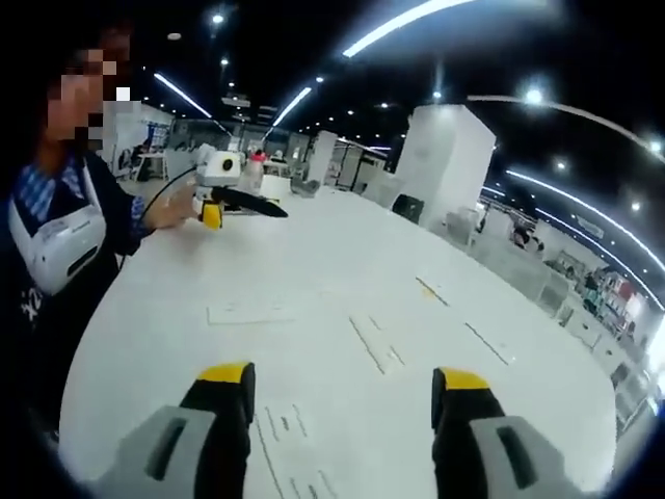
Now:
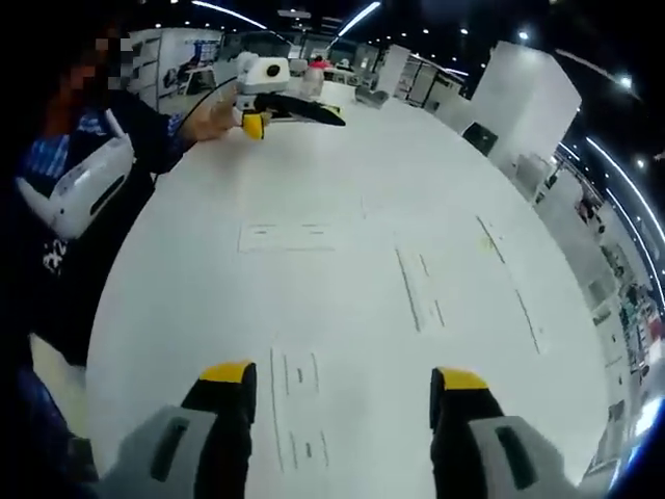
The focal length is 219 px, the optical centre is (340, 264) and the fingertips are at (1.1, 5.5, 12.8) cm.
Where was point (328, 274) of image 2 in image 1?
[294, 341]
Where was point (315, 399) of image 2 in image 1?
[305, 443]
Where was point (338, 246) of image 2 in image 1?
[298, 318]
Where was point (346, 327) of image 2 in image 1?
[318, 380]
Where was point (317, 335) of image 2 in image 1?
[294, 389]
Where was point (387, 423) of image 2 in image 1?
[381, 454]
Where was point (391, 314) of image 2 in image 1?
[354, 364]
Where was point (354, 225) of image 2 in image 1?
[309, 300]
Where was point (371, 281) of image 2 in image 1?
[331, 342]
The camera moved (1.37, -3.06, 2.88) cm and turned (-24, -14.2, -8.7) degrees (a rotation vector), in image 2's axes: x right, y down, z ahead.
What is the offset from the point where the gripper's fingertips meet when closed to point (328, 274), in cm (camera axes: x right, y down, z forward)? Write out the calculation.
Match in image 1: (294, 341)
Lens distortion: too large to triangulate
Estimated depth ≈ 20.4 cm
Right of the camera = (x - centre x) * depth / focal length = (328 - 340) * 20.4 / 219 = -1.1 cm
Down from the camera = (y - centre y) * depth / focal length = (274 - 264) * 20.4 / 219 = 0.9 cm
From the fingertips = (right, down, depth) - fingertips = (-1.1, 0.9, 20.4) - (1.1, 5.5, 12.8) = (-2.2, -4.6, 7.6) cm
Between the fingers? no
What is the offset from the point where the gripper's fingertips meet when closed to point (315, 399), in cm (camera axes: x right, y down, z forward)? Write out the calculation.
Match in image 1: (305, 443)
Lens distortion: too large to triangulate
Estimated depth ≈ 13.8 cm
Right of the camera ≈ -1.9 cm
Down from the camera ≈ 9.9 cm
From the fingertips = (right, down, depth) - fingertips = (-1.9, 9.9, 13.8) - (1.1, 5.5, 12.8) = (-3.0, 4.4, 1.0) cm
Between the fingers? no
